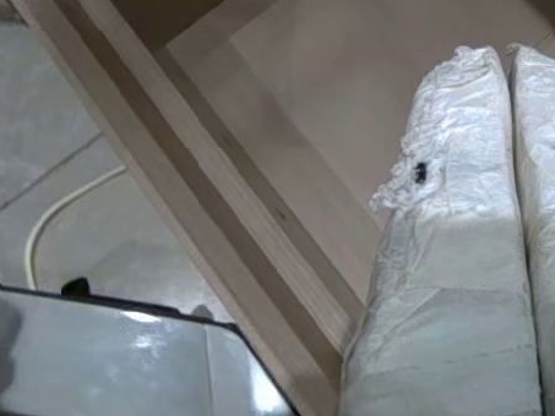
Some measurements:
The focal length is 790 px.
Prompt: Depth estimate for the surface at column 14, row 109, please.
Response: Roughly 1043 mm

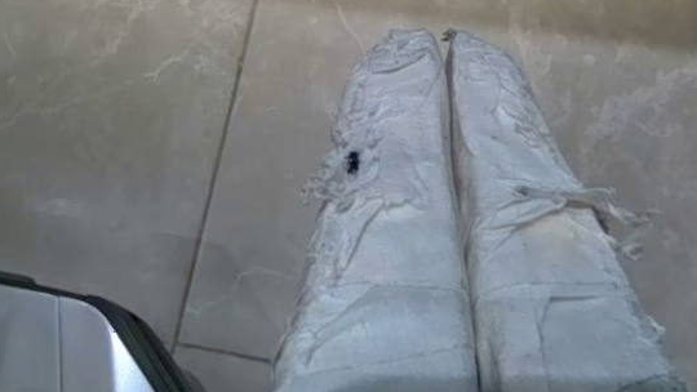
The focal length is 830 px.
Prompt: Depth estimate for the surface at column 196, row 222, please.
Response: Roughly 771 mm

